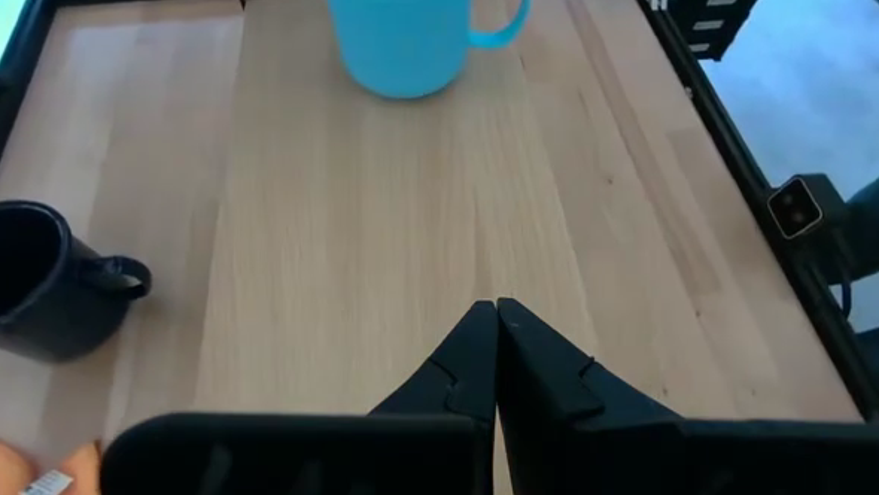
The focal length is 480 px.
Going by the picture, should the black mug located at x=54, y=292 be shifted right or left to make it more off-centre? left
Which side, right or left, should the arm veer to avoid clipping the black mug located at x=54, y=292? right
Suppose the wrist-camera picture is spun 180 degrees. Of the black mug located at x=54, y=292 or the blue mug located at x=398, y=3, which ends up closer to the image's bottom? the blue mug
